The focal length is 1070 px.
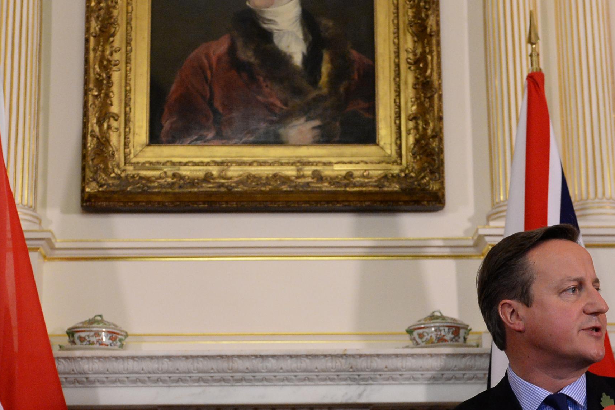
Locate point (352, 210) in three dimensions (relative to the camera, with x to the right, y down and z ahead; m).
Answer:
(0.19, 0.02, 4.58)

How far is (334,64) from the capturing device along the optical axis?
470 centimetres

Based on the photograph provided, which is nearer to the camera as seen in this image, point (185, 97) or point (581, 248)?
point (581, 248)

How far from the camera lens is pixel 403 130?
4645mm

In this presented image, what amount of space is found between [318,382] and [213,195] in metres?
1.07

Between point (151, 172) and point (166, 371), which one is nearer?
point (166, 371)

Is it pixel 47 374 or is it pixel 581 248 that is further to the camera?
pixel 47 374

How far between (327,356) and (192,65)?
1.57 meters

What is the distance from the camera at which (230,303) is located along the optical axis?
4.44 m

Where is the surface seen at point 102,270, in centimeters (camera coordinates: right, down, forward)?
(-87, 28, 446)

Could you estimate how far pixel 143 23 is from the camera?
473cm

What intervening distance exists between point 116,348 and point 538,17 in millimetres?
2341

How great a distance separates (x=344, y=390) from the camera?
3815 millimetres

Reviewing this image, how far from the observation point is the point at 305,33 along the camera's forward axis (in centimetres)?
472

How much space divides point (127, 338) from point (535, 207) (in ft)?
5.54

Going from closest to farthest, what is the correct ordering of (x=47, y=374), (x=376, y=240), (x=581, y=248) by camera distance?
(x=581, y=248) < (x=47, y=374) < (x=376, y=240)

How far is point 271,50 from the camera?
470 centimetres

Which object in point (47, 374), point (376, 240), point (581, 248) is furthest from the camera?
point (376, 240)

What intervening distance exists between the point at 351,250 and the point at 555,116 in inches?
41.8

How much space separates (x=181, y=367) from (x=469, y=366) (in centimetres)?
103

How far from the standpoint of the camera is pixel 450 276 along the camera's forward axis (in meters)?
4.50

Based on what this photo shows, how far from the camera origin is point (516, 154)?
4.09 meters

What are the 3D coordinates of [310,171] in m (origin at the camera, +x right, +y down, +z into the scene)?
(0.01, -0.14, 4.57)
